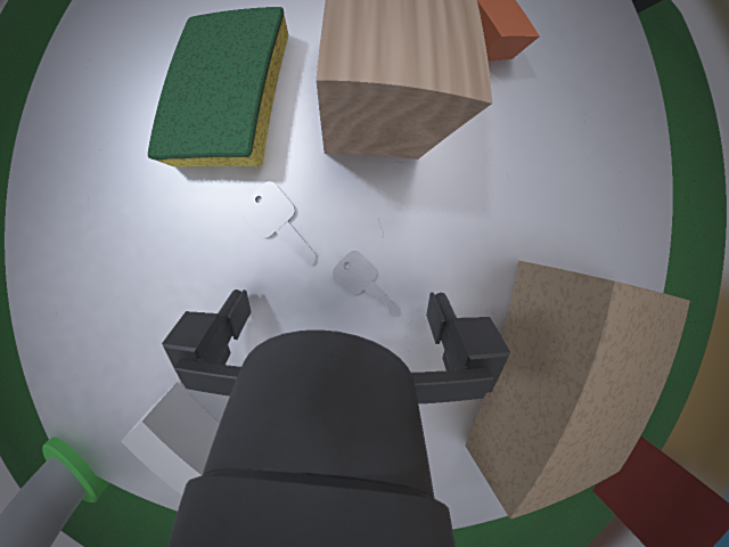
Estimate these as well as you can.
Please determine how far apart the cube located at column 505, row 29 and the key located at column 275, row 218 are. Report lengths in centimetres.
17.0
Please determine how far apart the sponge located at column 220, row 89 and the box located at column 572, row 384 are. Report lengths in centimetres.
21.5
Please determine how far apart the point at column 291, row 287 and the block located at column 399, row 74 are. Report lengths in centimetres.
11.6
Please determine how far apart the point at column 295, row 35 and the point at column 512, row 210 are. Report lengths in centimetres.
17.0
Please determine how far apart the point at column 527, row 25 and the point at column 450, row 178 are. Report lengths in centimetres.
11.7
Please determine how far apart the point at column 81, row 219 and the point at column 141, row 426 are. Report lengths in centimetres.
14.4
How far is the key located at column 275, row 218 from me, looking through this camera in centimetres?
14.0
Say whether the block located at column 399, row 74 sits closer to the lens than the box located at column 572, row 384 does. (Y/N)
Y
